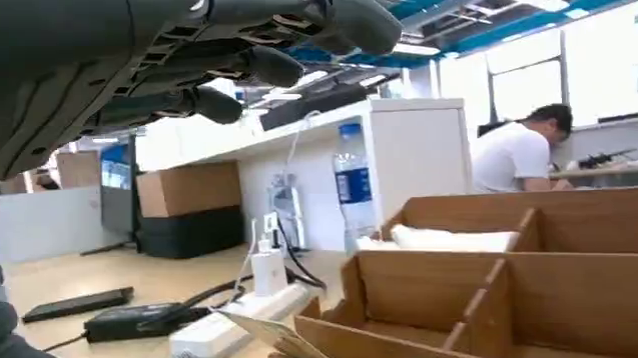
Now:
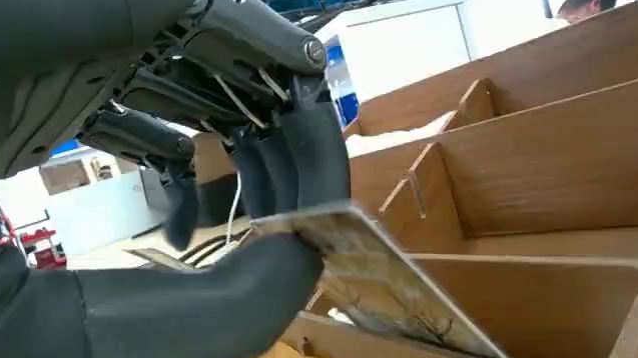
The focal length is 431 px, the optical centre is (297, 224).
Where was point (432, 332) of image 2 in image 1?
out of view
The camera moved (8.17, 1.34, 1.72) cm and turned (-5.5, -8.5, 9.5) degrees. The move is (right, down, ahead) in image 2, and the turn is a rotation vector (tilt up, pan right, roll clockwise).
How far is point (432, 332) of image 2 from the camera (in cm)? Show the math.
Same point in image 1: out of view, so can't triangulate
Depth ≈ 10.5 cm
